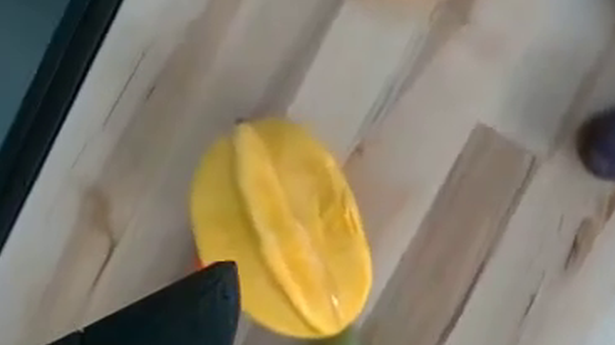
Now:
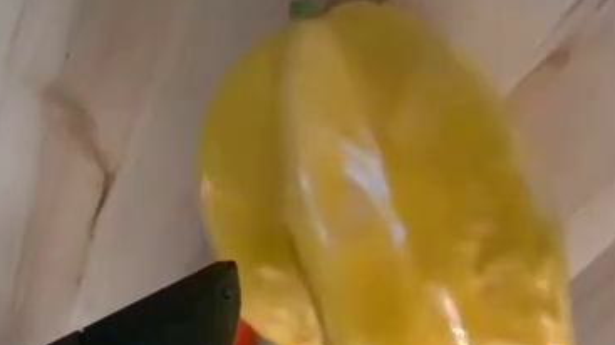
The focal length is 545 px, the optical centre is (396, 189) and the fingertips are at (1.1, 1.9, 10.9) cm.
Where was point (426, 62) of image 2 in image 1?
[299, 141]
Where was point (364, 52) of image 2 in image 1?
[272, 137]
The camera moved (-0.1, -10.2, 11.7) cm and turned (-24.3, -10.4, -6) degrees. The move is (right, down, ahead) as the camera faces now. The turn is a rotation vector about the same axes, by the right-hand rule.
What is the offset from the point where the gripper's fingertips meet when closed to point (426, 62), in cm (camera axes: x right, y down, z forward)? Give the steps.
Match in image 1: (299, 141)
Lens distortion: small
With the camera's turn undone = (299, 141) rotated by (24.3, 10.4, 6) degrees = (413, -121)
Shift in y = -121 − 62 = -183 px
Pixels from centre = -121 − 189 = -310 px
Depth = (focal length × move down − pixels from centre × move ahead) ÷ shift = (545 × (-10.2) − (-310) × 11.7) ÷ (-183) = (-5559 − (-3627)) ÷ (-183) = -1932 ÷ (-183) = 10.6 cm
Right of the camera = (x − centre x) × depth ÷ focal length = (426 − 396) × 10.6 ÷ 545 = 0.6 cm
Down from the camera = (y − centre y) × depth ÷ focal length = (62 − 189) × 10.6 ÷ 545 = -2.5 cm
Offset = (right, down, depth) − fingertips = (0.6, -2.5, 10.6) − (1.1, 1.9, 10.9) = (-0.5, -4.4, -0.3) cm
If I closed now, would that point be between the fingertips? no
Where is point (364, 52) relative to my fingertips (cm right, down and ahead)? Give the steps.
Match in image 1: (272, 137)
Lens distortion: small
With the camera's turn undone = (272, 137) rotated by (24.3, 10.4, 6) degrees = (384, -128)
Shift in y = -128 − 52 = -180 px
Pixels from centre = -128 − 189 = -317 px
Depth = (focal length × move down − pixels from centre × move ahead) ÷ shift = (545 × (-10.2) − (-317) × 11.7) ÷ (-180) = (-5559 − (-3708.9)) ÷ (-180) = -1850.1 ÷ (-180) = 10.3 cm
Right of the camera = (x − centre x) × depth ÷ focal length = (364 − 396) × 10.3 ÷ 545 = -0.6 cm
Down from the camera = (y − centre y) × depth ÷ focal length = (52 − 189) × 10.3 ÷ 545 = -2.6 cm
Offset = (right, down, depth) − fingertips = (-0.6, -2.6, 10.3) − (1.1, 1.9, 10.9) = (-1.7, -4.5, -0.6) cm
If I closed now, would that point be between the fingertips? no
